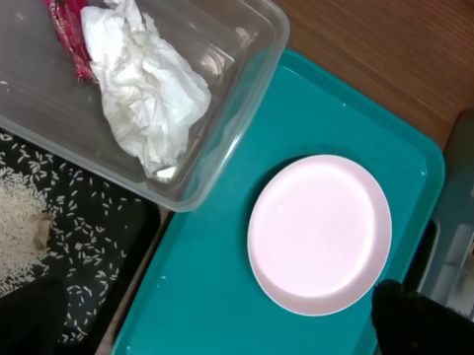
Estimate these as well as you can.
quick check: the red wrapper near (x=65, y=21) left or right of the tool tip Left.
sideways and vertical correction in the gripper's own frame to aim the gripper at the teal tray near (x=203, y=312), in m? Left 0.020 m, down 0.221 m.
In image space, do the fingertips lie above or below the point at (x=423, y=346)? Above.
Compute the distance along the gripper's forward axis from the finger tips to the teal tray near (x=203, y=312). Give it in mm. About 186 mm.
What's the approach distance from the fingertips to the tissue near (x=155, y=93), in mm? About 234 mm.
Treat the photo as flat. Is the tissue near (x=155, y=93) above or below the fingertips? Above.
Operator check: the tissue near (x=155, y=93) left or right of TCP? Left.
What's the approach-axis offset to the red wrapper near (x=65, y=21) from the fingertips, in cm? About 23.2 cm.
